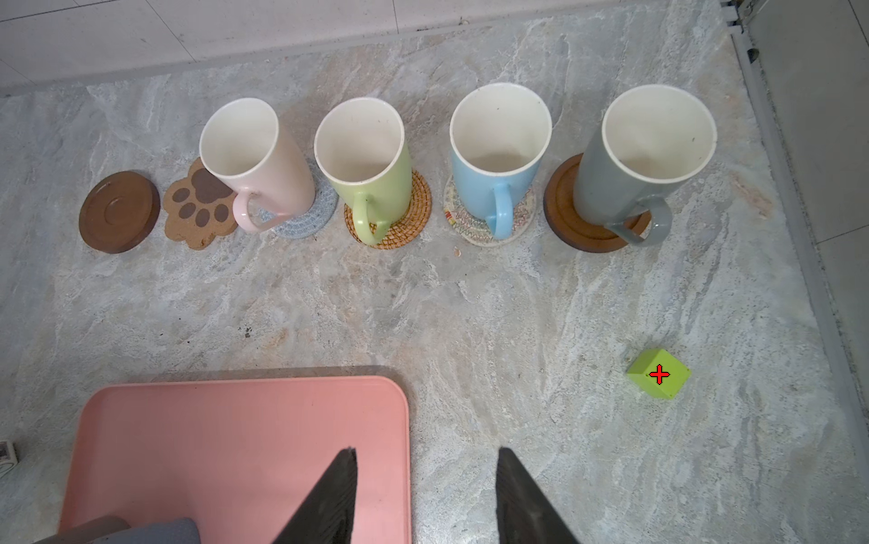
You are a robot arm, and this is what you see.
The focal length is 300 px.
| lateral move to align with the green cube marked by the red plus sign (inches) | right: 8.3 |
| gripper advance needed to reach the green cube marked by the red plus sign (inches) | 5.9 |
